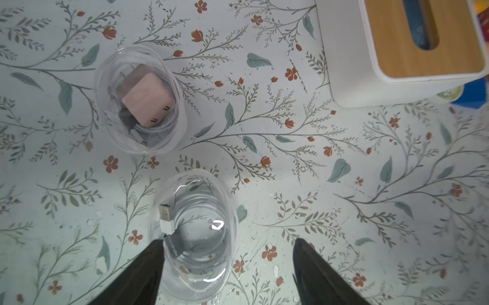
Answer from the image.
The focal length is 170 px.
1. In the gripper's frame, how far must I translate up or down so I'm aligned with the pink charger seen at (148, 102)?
5.3 cm up
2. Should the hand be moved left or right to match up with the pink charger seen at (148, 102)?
left
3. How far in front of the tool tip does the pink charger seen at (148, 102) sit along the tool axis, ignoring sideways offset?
roughly 10.5 cm
